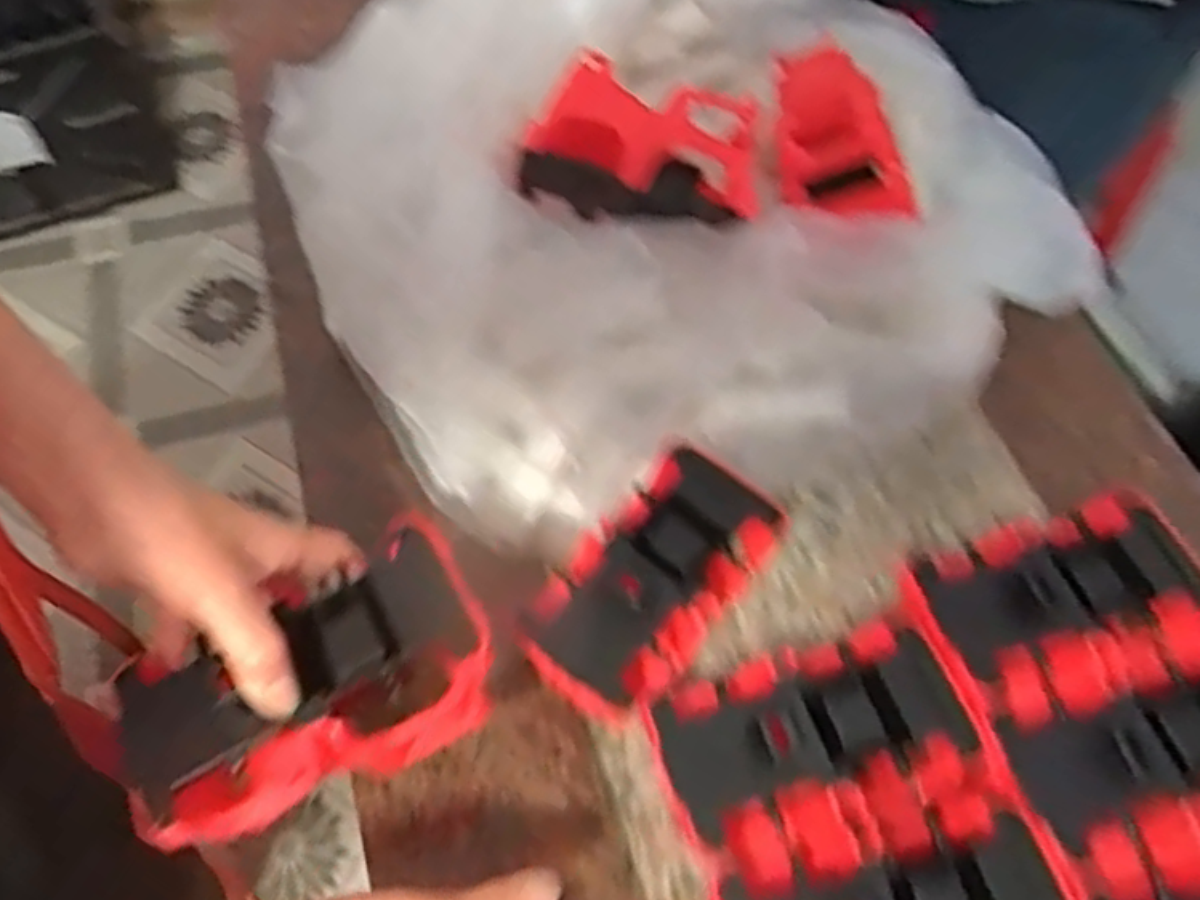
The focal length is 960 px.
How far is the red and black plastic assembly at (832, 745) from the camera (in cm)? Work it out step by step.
Edges: (668, 790), (943, 673)
Real size ≈ 14.8 cm
Size in the image = √((943 - 668)² + (790 - 673)²) = 299 px
Depth = focal length × real size / size in the image = 960 × 14.8 / 299 = 47.5 cm
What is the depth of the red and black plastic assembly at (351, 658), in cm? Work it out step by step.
Edges: (130, 798), (482, 605)
Real size ≈ 17.5 cm
Size in the image = √((482 - 130)² + (798 - 605)²) = 401 px
Depth = focal length × real size / size in the image = 960 × 17.5 / 401 = 41.9 cm
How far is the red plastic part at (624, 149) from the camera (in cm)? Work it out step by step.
Edges: (523, 136), (759, 209)
Real size ≈ 16.3 cm
Size in the image = √((759 - 523)² + (209 - 136)²) = 247 px
Depth = focal length × real size / size in the image = 960 × 16.3 / 247 = 63.4 cm
